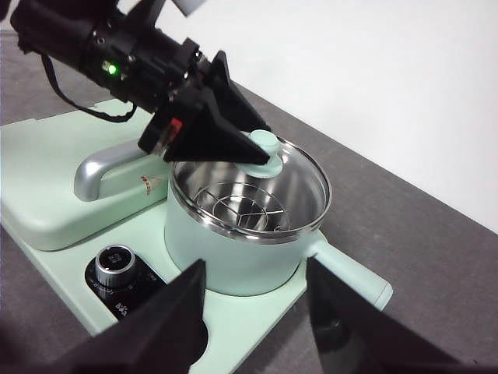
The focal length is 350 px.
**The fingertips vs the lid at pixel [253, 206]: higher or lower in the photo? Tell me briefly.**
The fingertips are lower in the photo.

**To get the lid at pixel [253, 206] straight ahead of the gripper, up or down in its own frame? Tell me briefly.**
You'd move down.

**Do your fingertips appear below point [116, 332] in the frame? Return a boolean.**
False.

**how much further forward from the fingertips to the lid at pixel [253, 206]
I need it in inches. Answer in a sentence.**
Along the gripper's pointing direction, the lid at pixel [253, 206] lies ahead of the fingertips by 10.0 in.

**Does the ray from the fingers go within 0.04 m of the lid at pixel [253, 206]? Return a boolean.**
false

